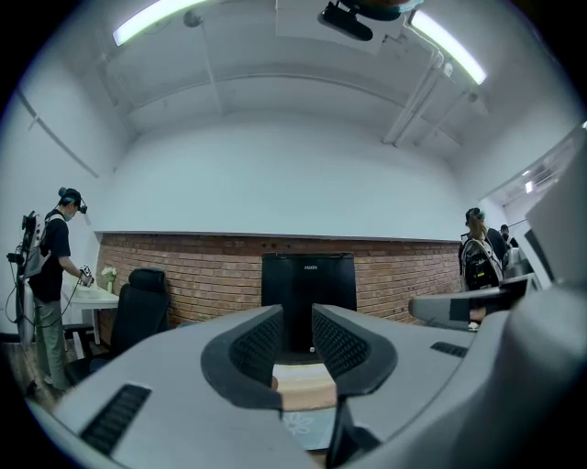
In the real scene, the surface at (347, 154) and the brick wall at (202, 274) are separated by 178.4 centimeters, point to point.
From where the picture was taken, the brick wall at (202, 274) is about 95.7 centimeters away.
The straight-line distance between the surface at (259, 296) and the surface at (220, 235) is 57.9 centimeters.
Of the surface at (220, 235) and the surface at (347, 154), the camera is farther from the surface at (347, 154).
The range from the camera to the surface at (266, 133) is 130.0 centimeters.
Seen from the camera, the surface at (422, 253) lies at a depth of 120.4 centimeters.
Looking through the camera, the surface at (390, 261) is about 113.7 centimeters away.
